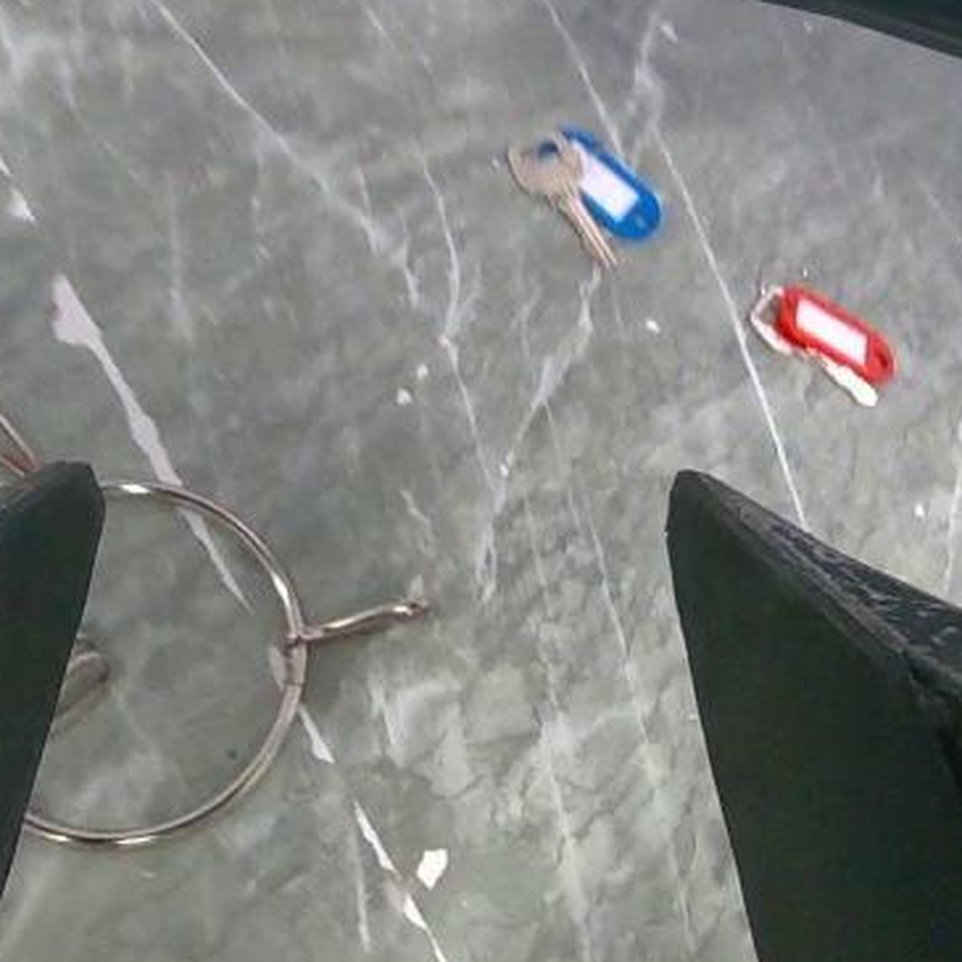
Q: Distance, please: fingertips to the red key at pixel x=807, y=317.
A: 24.7cm.
